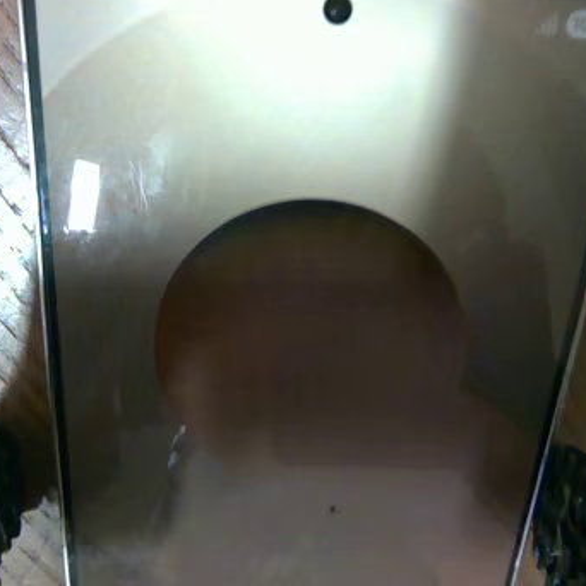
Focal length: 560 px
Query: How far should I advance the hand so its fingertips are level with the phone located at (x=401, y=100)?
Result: 0.006 metres forward.
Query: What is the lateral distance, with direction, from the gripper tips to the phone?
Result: For the phone: 0.017 metres to the right.
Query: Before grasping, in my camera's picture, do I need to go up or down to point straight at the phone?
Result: Shift up, then it points at the phone.
